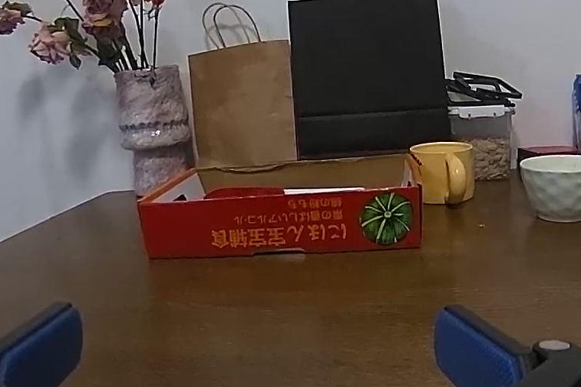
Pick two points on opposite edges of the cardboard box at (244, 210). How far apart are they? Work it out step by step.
Real size ≈ 32.5 cm
Opposite edges: (139, 216), (420, 200)
Size in pixels = √((420 - 139)² + (216 - 200)²) = 281 px
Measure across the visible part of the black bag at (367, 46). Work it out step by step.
Real size ≈ 25.3 cm
Opposite edges: (291, 54), (441, 40)
Size in pixels = √((441 - 291)² + (54 - 40)²) = 151 px
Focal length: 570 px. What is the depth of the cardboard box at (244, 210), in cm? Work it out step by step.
Distance from the camera = focal length × real size / size in pixels = 570 × 32.5 / 281 = 65.9 cm
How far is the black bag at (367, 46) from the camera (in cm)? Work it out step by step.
Distance from the camera = focal length × real size / size in pixels = 570 × 25.3 / 151 = 95.5 cm
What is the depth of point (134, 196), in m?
1.087
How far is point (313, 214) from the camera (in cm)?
62.9
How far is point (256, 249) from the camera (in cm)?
65.0
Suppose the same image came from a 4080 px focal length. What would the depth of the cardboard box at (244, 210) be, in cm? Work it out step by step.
Distance from the camera = focal length × real size / size in pixels = 4080 × 32.5 / 281 = 471.9 cm
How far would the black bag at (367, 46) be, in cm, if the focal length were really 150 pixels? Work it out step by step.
Distance from the camera = focal length × real size / size in pixels = 150 × 25.3 / 151 = 25.1 cm
